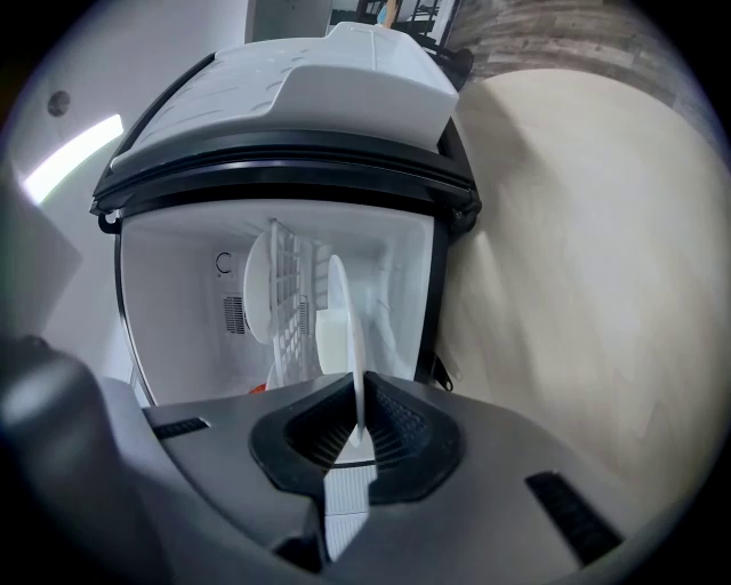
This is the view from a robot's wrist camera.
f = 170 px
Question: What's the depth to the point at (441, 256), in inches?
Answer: In this image, the depth of the point at (441, 256) is roughly 7.3 inches.

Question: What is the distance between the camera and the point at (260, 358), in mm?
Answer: The estimated depth of the point at (260, 358) from the camera is 376 millimetres.

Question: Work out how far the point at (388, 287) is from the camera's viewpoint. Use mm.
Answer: Along the camera's viewing axis, the point at (388, 287) is 278 millimetres out.

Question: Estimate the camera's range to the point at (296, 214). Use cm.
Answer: The point at (296, 214) has a depth from the camera of 16.6 centimetres.

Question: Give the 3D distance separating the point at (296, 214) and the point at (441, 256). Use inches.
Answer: The distance of the point at (296, 214) from the point at (441, 256) is about 6.5 inches.

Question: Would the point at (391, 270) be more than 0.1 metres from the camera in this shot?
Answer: yes

